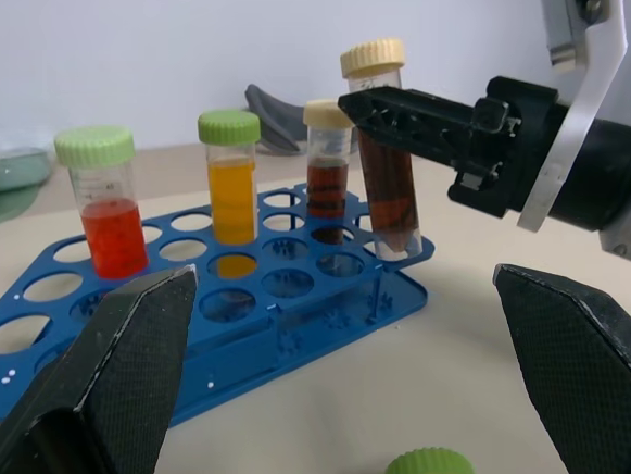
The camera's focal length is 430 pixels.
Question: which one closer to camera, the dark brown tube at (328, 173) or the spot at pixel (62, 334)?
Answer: the spot at pixel (62, 334)

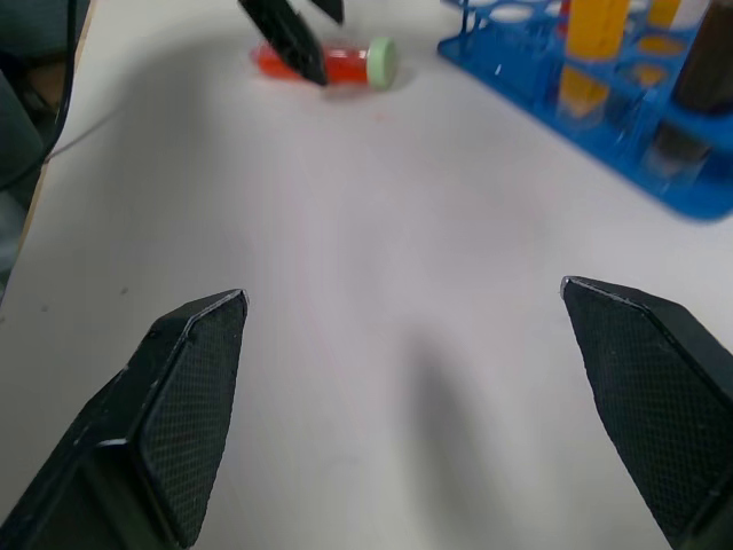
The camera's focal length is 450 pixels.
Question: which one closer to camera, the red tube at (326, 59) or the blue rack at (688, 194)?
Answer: the blue rack

